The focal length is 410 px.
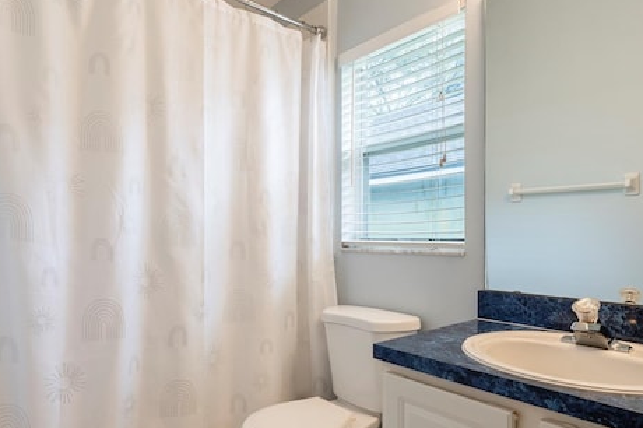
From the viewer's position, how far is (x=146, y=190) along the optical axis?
1.55 metres

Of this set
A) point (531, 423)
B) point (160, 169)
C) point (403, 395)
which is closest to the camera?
point (531, 423)

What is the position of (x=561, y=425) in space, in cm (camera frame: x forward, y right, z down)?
(75, 46, 41)

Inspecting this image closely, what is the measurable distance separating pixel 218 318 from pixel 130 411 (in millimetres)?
446

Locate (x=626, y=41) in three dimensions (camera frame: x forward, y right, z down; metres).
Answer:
(1.17, 0.86, -0.48)

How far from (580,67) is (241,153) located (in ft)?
4.10

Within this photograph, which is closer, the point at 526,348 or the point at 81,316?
the point at 526,348

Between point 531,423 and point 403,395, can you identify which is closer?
point 531,423

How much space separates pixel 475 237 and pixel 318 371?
3.11 ft

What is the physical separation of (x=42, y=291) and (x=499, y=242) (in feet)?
4.92

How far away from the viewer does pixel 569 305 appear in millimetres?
1209

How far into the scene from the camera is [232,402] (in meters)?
1.69

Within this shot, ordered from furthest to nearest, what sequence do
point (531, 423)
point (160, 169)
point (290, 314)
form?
point (290, 314)
point (160, 169)
point (531, 423)

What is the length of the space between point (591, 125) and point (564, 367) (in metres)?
0.71

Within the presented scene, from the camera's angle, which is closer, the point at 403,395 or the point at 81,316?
the point at 403,395

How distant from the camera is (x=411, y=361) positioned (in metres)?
1.01

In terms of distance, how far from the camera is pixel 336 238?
2.03 m

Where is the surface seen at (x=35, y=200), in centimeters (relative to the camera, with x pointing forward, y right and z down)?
(133, -89, -4)

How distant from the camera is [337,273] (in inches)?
79.3

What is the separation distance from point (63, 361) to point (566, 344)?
153cm

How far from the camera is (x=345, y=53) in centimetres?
203

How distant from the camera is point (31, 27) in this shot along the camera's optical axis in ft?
4.44

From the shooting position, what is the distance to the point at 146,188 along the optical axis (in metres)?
1.55
